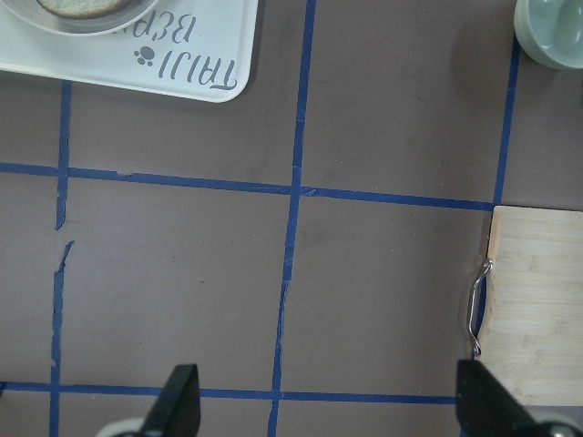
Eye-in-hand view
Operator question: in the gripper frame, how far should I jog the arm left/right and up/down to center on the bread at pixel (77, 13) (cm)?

22.5 cm left / 23.0 cm up

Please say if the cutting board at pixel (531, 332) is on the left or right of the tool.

Right

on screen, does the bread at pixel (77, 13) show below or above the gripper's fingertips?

Above

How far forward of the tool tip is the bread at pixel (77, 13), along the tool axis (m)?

Approximately 0.280 m

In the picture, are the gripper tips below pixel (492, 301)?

Yes

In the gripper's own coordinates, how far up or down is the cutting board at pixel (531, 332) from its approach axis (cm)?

11.6 cm down

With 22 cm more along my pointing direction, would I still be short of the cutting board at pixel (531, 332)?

Yes

